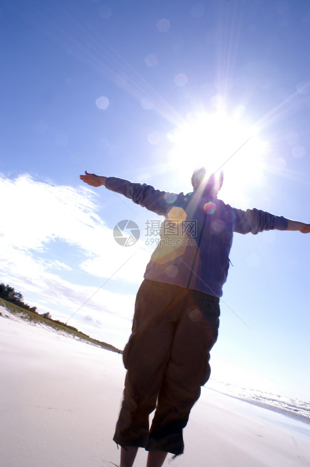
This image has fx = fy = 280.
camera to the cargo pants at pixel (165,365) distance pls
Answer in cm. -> 146.9 cm.
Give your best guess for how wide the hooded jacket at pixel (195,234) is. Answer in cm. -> 59.3 cm.
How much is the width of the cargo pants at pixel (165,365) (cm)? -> 45.2 cm.
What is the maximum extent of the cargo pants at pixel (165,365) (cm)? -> 85.8 cm.
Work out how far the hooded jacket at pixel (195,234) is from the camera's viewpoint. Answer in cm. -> 170.7 cm.
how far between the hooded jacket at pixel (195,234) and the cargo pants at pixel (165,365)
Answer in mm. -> 741 mm.
